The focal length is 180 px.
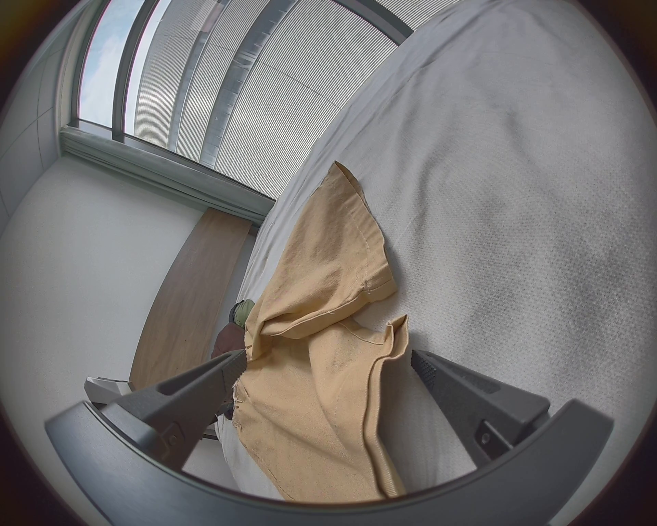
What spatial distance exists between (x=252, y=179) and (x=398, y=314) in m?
1.411

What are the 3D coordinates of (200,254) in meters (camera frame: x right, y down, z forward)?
(-0.859, -0.060, 1.036)

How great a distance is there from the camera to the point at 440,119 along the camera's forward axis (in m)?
0.135

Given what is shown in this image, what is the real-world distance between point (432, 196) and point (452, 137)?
6.6 cm

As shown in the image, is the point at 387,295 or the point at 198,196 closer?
the point at 387,295

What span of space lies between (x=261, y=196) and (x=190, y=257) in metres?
0.669

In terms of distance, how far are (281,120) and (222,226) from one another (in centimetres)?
86.4

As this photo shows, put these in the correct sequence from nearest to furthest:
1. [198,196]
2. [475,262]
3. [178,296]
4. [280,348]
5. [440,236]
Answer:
[475,262] < [440,236] < [280,348] < [178,296] < [198,196]

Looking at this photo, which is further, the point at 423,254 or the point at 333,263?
the point at 333,263

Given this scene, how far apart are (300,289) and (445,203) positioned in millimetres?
165

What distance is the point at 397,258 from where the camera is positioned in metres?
0.135

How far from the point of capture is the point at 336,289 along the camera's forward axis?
0.181 m

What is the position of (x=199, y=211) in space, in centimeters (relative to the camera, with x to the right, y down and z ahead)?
(-104.2, -42.3, 122.1)

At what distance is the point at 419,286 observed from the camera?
0.112 metres

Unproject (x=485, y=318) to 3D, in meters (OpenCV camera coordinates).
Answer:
(0.081, 0.028, 0.069)

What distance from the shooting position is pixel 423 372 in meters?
0.074

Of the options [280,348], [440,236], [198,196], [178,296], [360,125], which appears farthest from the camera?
[198,196]

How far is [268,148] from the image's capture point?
1035 millimetres

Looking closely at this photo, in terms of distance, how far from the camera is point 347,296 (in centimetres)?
13.8

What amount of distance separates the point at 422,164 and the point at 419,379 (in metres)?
0.174

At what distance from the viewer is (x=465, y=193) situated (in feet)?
0.318

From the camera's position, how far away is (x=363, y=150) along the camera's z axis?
274 mm
